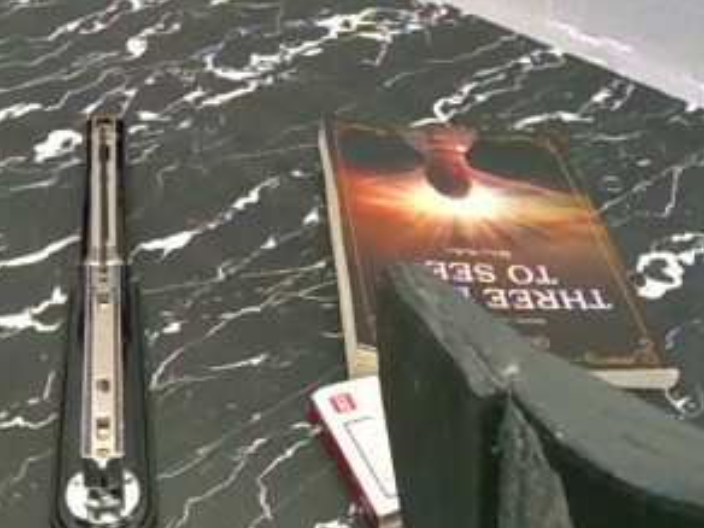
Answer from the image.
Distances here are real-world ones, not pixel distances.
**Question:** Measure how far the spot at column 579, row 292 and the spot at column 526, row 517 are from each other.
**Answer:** 17.7 inches

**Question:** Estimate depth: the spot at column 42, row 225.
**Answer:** 22.0 inches

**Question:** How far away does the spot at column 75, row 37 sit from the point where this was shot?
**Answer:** 29.3 inches

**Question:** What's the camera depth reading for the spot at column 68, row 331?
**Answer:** 18.9 inches

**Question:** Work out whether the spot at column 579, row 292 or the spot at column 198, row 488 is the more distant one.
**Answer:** The spot at column 579, row 292

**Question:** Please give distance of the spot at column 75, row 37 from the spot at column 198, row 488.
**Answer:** 17.0 inches

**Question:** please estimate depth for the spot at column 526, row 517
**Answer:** 3.5 inches

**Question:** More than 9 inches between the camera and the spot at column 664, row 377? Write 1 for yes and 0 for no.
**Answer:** 1

